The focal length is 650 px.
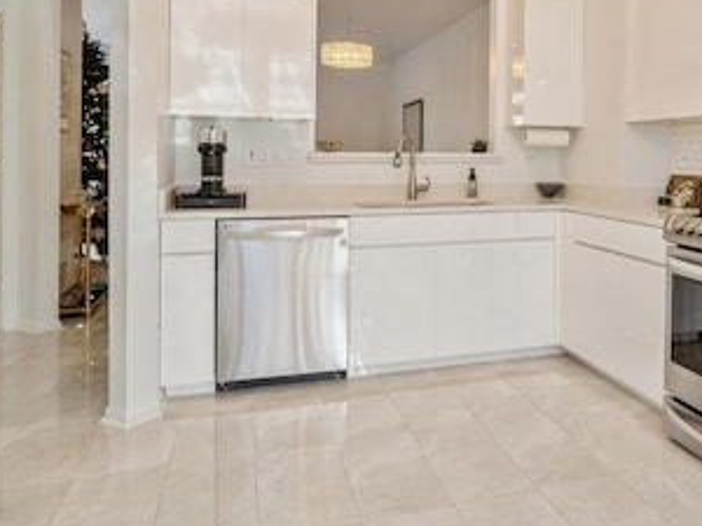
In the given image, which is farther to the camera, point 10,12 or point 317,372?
point 10,12

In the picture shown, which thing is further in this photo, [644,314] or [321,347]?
[321,347]

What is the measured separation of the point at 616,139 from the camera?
3419 mm

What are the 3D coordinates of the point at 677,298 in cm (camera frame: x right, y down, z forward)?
(134, 15, 249)

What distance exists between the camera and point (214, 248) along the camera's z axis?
3325mm

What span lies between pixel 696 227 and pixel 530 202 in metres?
1.74

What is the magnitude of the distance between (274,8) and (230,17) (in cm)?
24

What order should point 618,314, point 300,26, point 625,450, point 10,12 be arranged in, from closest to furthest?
point 625,450, point 618,314, point 300,26, point 10,12

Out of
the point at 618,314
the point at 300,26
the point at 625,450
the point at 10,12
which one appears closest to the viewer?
the point at 625,450

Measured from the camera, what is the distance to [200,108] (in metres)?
3.59

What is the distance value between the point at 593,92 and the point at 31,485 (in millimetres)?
3211

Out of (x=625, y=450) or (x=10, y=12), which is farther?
(x=10, y=12)

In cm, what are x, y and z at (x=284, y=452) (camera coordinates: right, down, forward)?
(-22, 72, 279)

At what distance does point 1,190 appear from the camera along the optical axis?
4.87 m

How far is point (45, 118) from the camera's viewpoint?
15.6ft

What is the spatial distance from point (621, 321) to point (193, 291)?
2.04 metres

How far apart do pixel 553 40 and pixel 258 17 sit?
1.72 meters

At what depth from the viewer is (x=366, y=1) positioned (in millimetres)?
6625

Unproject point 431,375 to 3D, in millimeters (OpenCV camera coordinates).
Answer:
(459, 585, 3565)

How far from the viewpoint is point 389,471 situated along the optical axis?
2.55m

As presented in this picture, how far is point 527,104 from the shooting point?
3.74 meters

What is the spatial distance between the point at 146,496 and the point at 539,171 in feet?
9.40

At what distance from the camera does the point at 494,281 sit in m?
3.58
